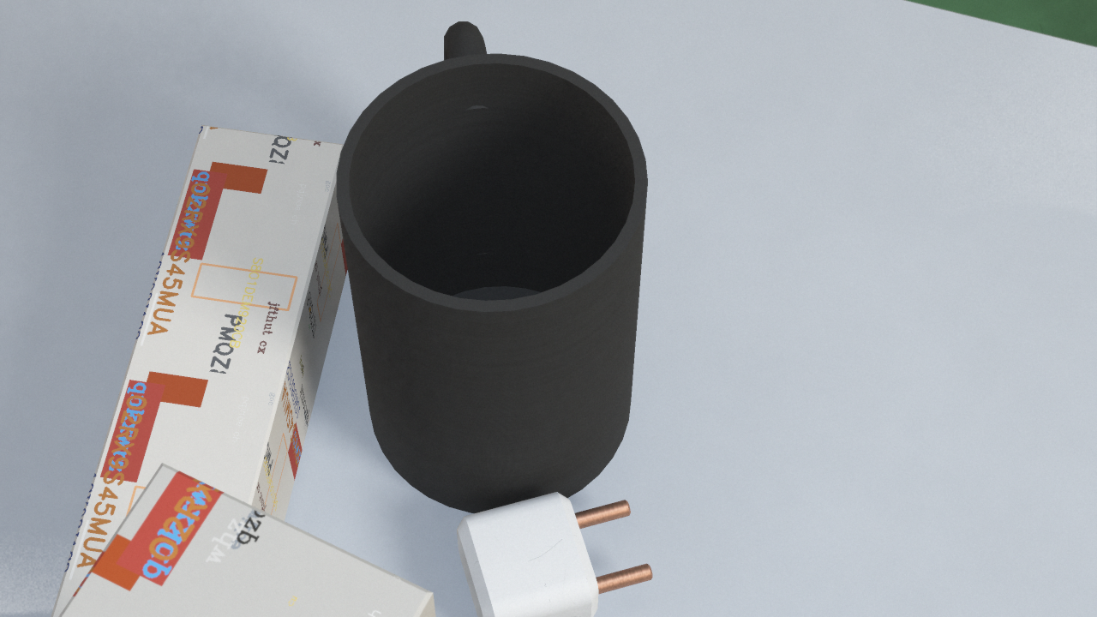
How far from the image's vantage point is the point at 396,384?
516 millimetres

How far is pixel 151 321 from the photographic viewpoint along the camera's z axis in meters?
0.539

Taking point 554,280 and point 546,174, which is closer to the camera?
point 546,174

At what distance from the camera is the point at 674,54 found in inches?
25.18

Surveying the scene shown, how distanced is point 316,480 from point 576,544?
3.12 inches

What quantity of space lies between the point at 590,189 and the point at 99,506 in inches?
5.75

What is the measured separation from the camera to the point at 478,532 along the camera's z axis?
0.533 meters

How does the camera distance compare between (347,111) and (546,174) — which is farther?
(347,111)

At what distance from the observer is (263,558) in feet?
1.225

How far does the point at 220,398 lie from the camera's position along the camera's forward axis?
20.78 inches

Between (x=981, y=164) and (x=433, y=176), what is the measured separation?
179 mm

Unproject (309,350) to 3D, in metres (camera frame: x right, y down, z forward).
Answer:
(-0.064, 0.011, 0.560)

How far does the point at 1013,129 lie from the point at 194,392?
0.260 m

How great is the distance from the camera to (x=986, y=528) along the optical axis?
559 mm

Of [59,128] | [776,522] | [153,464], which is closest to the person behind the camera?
[153,464]

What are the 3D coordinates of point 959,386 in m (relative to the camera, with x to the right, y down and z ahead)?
(0.115, 0.022, 0.581)

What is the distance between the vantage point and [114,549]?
37.4 cm

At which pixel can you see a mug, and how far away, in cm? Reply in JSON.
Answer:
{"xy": [490, 224], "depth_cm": 56.4}
